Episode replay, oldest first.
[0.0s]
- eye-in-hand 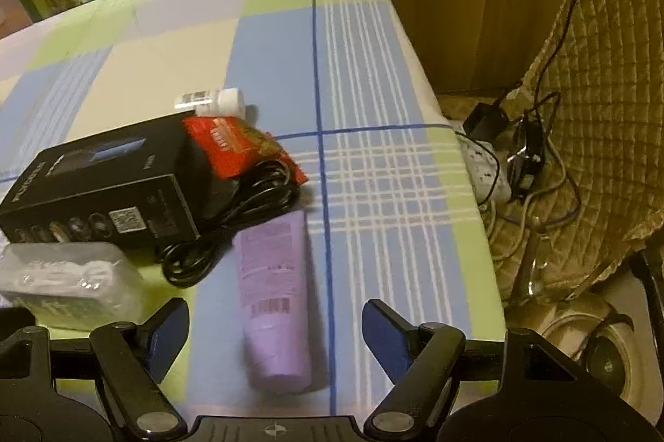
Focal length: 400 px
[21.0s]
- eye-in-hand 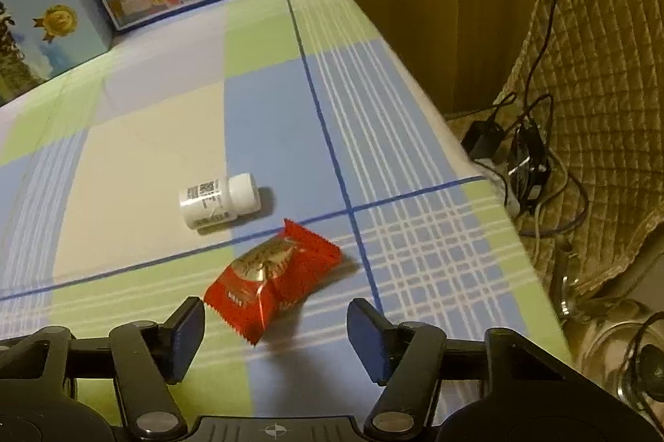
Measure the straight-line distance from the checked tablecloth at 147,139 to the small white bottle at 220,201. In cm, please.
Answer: 13.1
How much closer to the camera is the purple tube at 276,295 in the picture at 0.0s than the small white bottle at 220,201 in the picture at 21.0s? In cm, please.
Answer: 5.3
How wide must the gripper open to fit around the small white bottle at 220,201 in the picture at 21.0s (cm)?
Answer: 2.6
